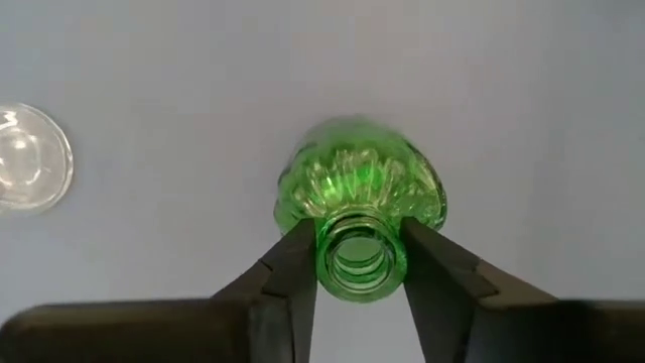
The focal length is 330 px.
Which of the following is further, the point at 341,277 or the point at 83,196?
the point at 83,196

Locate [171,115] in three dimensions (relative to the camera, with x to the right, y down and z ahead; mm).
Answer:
(-78, -33, 170)

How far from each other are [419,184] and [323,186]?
3.4 cm

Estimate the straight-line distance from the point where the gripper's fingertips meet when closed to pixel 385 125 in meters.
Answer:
0.085

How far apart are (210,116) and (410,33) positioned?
11.4cm

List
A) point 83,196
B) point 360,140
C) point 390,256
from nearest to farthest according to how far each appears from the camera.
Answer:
1. point 390,256
2. point 360,140
3. point 83,196

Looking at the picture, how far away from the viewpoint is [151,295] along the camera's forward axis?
0.587ft

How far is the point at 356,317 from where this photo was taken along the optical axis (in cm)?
18.6

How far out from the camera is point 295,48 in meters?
0.170

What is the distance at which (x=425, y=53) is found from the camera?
17.3 cm

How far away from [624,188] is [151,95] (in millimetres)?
267

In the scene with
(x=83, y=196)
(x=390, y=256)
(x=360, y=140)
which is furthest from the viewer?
(x=83, y=196)

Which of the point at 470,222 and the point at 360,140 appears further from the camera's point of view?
the point at 470,222

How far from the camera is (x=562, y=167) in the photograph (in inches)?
7.21

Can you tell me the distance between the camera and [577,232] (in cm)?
18.7

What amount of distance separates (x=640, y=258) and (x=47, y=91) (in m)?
0.341

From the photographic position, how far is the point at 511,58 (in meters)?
0.176

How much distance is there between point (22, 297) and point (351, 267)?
19.1 centimetres

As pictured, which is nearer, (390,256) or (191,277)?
(390,256)

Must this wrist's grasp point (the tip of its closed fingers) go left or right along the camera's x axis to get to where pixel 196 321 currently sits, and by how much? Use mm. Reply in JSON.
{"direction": "left", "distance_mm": 24}

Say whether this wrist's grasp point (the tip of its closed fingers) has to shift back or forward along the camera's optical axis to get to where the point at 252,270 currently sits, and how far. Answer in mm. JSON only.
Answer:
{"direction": "back", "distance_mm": 39}

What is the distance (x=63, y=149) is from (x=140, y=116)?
0.044m

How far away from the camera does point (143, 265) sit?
177 mm

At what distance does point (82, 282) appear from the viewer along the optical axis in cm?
17.6

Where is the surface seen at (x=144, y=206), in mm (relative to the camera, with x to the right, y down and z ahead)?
(-94, 14, 174)

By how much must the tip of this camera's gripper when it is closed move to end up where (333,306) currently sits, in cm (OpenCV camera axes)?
(-0.4, 5.3, 7.5)

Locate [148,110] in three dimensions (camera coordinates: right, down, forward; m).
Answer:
(-0.090, -0.036, 0.170)
